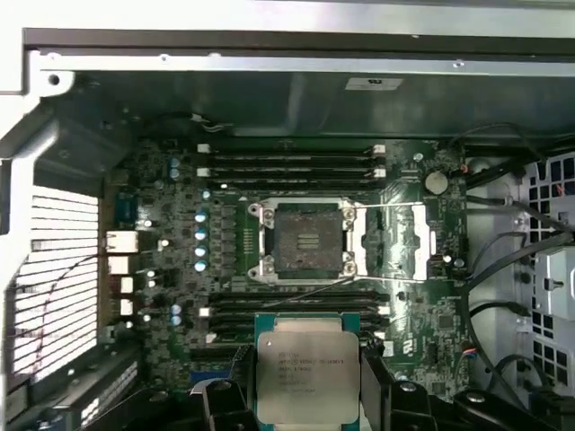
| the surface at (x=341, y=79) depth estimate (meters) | 0.200 |
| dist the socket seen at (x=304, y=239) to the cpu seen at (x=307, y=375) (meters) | 0.168 |
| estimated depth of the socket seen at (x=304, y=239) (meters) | 0.309 |
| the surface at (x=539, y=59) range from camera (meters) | 0.169 |
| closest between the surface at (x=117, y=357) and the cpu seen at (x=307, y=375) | cpu seen at (x=307, y=375) |
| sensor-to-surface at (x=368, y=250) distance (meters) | 0.313 |
